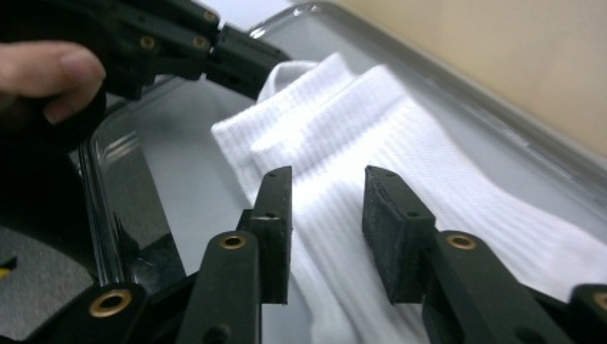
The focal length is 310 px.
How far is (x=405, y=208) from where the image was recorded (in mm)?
69

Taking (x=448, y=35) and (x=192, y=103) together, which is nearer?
(x=448, y=35)

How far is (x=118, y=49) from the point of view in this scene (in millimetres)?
118

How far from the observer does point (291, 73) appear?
0.146 metres

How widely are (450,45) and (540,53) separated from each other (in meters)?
0.046

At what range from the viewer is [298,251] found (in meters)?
0.102

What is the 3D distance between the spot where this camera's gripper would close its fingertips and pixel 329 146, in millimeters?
17

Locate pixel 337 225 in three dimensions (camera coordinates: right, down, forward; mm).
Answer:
(11, 17, 101)

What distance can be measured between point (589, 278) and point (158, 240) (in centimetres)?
16.5

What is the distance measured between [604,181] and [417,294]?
0.112m

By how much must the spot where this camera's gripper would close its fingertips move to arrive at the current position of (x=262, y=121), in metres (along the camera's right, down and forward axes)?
(-0.025, -0.027, 0.014)

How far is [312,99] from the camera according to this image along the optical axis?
0.411 feet

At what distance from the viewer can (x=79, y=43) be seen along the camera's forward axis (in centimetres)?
11.6

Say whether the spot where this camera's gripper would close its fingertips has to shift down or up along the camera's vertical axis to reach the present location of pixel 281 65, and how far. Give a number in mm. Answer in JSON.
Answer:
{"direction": "up", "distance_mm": 56}

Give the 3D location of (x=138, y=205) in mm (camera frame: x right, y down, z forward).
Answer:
(-90, 18, 169)

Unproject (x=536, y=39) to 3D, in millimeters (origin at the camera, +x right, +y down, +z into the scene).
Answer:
(92, -52, 122)

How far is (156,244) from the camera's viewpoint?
154mm

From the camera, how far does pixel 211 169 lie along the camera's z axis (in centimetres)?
17.3

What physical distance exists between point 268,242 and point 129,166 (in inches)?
6.04

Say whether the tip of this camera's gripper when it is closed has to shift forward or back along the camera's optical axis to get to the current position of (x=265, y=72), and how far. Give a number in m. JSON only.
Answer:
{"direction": "forward", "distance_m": 0.035}

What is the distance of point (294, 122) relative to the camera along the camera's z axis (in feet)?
0.408

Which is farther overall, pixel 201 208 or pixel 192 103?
pixel 192 103

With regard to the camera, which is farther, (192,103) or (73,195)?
(73,195)

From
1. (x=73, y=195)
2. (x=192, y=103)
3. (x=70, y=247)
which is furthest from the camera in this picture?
(x=70, y=247)

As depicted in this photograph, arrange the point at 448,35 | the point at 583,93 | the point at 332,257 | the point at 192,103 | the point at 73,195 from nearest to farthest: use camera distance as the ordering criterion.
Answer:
the point at 332,257
the point at 583,93
the point at 448,35
the point at 192,103
the point at 73,195

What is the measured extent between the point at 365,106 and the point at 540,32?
7.3cm

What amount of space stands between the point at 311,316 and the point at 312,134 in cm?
7.1
